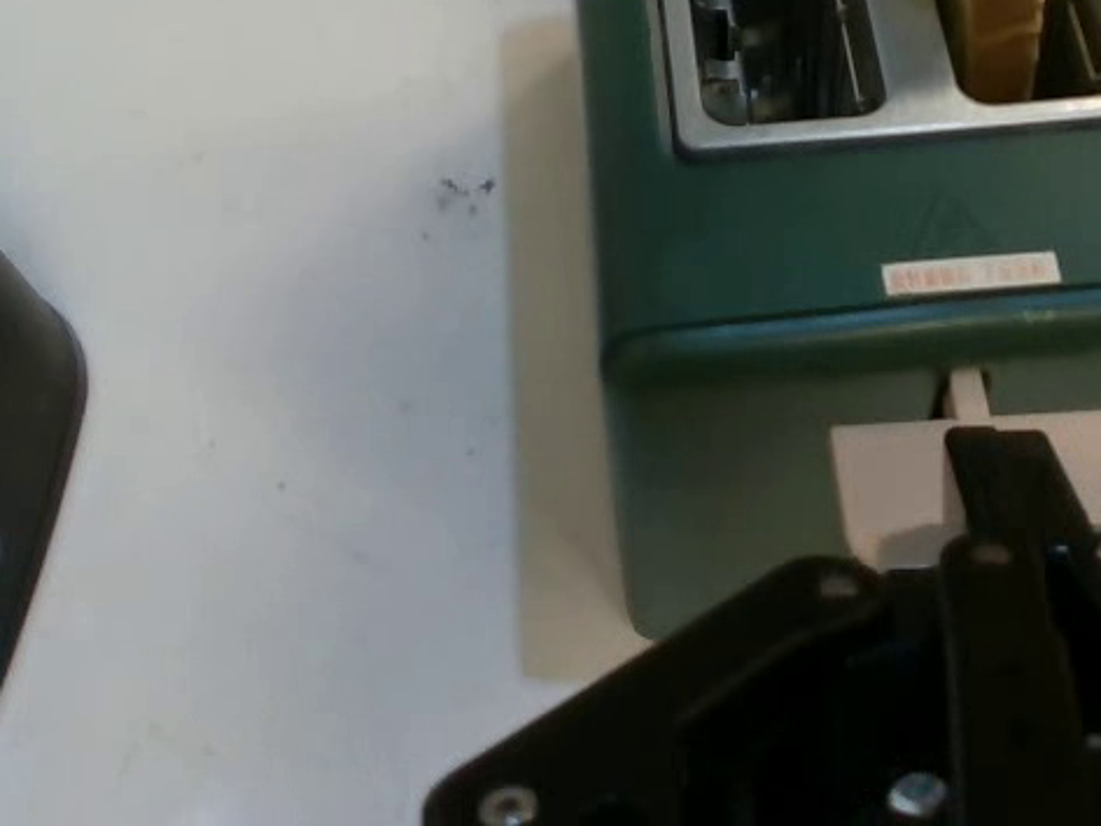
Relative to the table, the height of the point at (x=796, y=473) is 4.5 in.
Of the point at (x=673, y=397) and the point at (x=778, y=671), the point at (x=673, y=397) is lower.
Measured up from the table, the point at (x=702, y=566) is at 2.6 in.
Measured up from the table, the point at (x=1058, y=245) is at 6.4 in.
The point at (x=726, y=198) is 6.3 in above the table.
